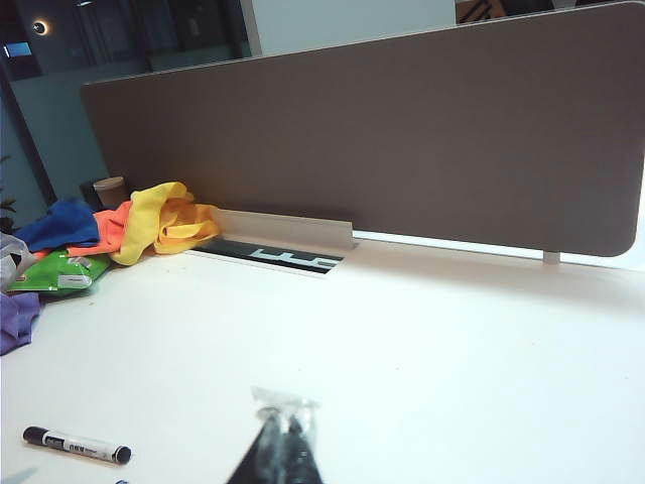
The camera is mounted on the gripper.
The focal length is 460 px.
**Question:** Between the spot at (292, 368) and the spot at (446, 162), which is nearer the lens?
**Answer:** spot at (292, 368)

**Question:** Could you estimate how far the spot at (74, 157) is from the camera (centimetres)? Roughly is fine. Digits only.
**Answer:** 305

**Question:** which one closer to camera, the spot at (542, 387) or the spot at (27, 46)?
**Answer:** spot at (542, 387)

